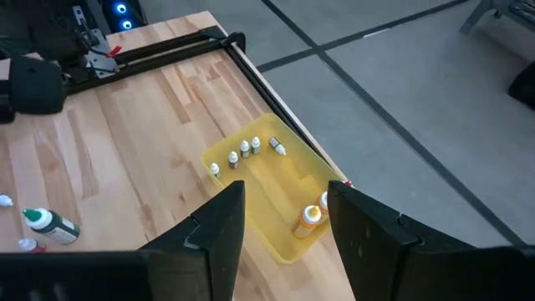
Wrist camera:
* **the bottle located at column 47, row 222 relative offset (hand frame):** Left: 333 millimeters, then down: 187 millimeters, then forward: 237 millimeters
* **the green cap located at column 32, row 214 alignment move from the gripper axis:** Left: 342 millimeters, then down: 167 millimeters
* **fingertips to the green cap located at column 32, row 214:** 444 millimeters
